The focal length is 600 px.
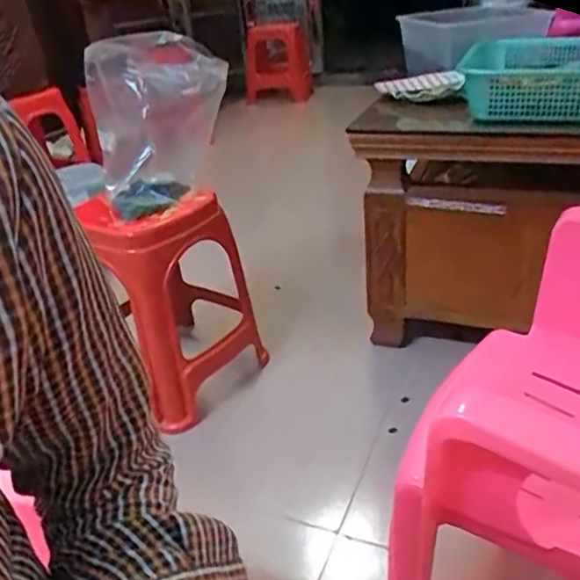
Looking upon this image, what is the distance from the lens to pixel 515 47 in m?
0.973

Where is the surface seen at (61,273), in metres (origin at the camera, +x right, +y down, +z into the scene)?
(-0.102, -0.007, 0.269)

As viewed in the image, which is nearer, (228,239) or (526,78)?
(526,78)

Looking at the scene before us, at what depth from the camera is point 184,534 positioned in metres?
0.345

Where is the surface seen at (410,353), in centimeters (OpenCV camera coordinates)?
(27.8, 14.6, 138.2)

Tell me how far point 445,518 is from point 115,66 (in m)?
0.939

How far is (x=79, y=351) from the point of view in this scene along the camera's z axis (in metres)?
0.294

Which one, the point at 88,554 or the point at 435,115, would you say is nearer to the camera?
the point at 88,554

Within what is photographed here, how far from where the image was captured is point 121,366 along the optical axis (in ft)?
1.092

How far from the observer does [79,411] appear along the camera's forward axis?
0.309m

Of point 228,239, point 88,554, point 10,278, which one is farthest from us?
point 228,239

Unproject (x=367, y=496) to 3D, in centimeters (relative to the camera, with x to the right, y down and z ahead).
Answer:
(18.6, 49.6, 144.2)

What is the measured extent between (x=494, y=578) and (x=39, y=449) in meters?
0.834

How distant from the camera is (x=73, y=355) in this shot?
0.952 ft

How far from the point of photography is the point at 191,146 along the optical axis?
4.243 feet

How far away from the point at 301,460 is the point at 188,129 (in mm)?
885

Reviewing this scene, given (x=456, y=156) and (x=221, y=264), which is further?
(x=221, y=264)

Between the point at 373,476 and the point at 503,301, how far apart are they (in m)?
0.558

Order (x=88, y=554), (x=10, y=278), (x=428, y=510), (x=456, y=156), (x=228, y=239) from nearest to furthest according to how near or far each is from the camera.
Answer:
1. (x=10, y=278)
2. (x=88, y=554)
3. (x=428, y=510)
4. (x=456, y=156)
5. (x=228, y=239)

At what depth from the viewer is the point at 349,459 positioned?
1489 millimetres

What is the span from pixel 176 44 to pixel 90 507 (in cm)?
97.4

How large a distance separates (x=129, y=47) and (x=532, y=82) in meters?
0.694

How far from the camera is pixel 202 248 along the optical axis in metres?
1.237
